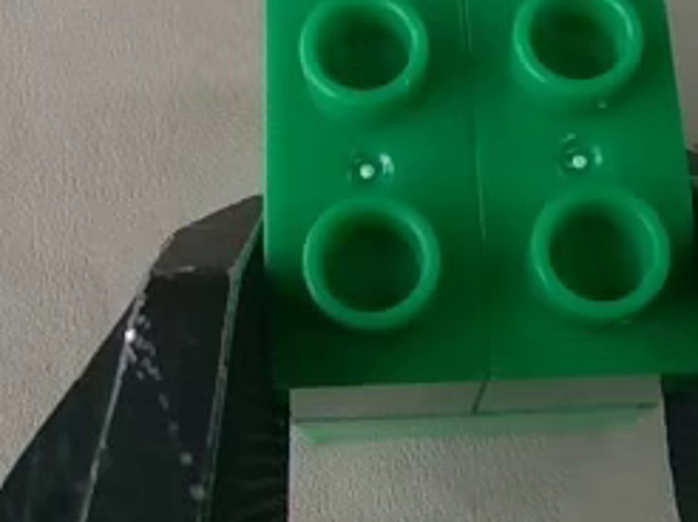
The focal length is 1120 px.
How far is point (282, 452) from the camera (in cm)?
9.5
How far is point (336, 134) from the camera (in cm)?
9.0
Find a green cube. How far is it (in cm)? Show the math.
Position in the image: (373, 245)
Opposite edges: (265, 205), (474, 192)
Span in pixels = sqrt((474 - 265)^2 + (205 - 192)^2) = 209 px
True span ≈ 1.7 cm
Depth = focal length * true span / span in pixels = 1120 * 1.7 / 209 = 9.1 cm
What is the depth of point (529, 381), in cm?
8.6
